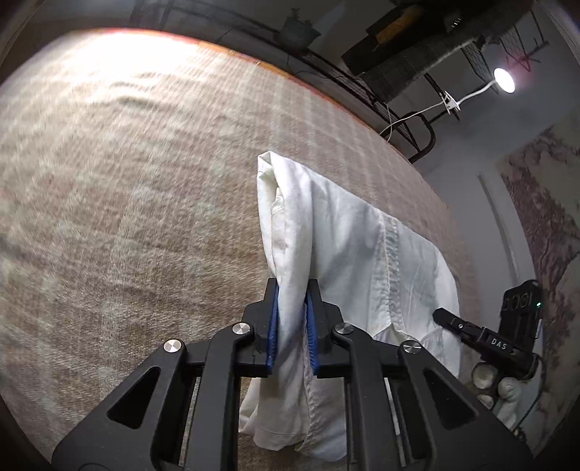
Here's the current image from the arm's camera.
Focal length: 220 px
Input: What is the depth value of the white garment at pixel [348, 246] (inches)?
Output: roughly 6.3 inches
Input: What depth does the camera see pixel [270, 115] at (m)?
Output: roughly 0.234 metres
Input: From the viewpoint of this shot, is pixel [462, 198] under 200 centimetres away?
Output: yes
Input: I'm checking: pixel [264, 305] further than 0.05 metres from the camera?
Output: yes
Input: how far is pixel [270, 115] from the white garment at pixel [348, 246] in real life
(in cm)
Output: roughly 17.6 centimetres
